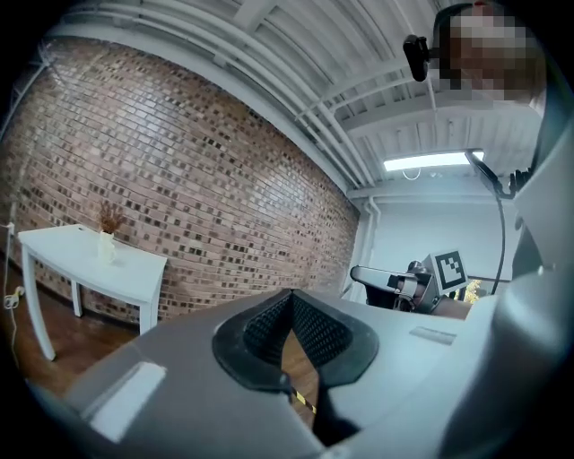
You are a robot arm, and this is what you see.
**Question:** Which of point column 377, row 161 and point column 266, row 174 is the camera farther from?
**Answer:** Point column 377, row 161.

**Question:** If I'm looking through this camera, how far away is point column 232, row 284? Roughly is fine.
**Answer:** 4 ft.

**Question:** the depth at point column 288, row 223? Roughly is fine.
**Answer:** 5 ft.

